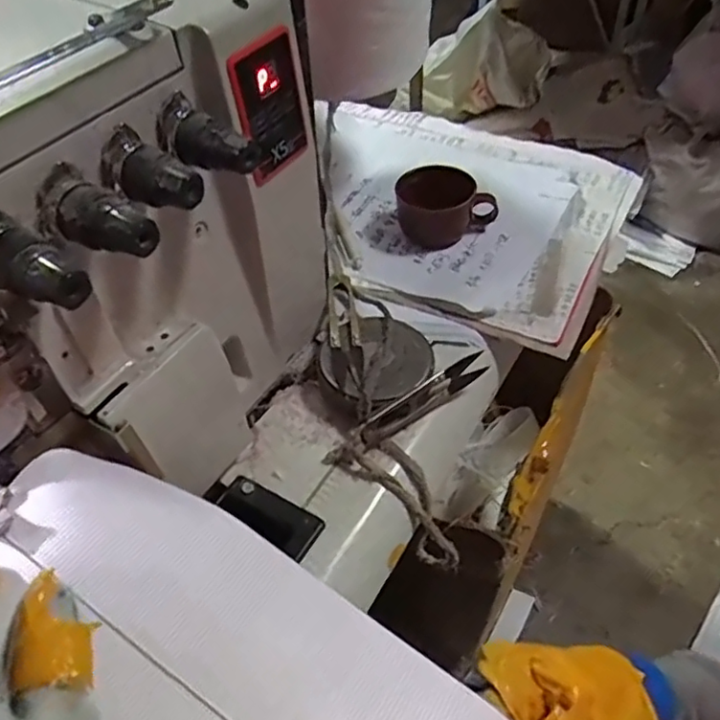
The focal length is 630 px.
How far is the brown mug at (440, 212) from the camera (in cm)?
51.9
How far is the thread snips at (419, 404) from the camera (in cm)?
40.7
